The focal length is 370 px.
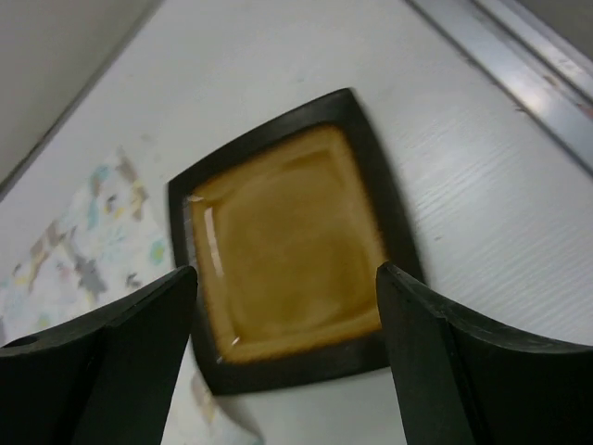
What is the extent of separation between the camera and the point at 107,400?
8.1 cm

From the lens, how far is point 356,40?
28.8cm

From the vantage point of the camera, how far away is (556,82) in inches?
9.06

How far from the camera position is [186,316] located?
13.8cm

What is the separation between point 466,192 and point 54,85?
0.490 m

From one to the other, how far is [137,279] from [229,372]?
0.467 feet

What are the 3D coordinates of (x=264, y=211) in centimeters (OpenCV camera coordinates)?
(-2.7, -1.1, 29.6)

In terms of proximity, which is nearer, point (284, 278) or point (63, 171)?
point (284, 278)

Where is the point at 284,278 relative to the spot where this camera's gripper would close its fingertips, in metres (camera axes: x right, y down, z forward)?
(-0.005, 0.022, 0.132)

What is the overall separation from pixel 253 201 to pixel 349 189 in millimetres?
84

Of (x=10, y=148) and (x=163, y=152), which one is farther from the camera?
(x=10, y=148)

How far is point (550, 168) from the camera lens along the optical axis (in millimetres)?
223

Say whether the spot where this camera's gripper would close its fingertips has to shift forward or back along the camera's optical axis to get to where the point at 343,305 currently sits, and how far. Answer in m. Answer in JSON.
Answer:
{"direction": "forward", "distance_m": 0.109}

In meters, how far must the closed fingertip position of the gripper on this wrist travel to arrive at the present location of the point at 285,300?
0.135

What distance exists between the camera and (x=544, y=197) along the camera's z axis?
223mm

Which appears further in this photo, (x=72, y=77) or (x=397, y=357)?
(x=72, y=77)

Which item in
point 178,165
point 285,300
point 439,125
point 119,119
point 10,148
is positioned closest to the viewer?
point 439,125

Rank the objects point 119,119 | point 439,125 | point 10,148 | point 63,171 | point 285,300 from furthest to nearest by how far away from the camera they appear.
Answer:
point 10,148 → point 63,171 → point 119,119 → point 285,300 → point 439,125

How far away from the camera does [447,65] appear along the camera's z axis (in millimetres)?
258

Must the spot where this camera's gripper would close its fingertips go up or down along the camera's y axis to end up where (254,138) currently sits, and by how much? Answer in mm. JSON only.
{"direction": "up", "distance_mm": 88}

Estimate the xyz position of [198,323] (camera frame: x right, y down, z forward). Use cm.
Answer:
(-8.2, 8.1, 30.3)

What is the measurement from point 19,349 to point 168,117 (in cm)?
33.7

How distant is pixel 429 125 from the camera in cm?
25.6

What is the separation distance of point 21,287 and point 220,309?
0.307m

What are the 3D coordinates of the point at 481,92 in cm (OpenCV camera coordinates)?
(12.4, -9.0, 24.6)

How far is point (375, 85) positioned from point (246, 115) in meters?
0.116

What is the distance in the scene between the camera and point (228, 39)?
34.7cm
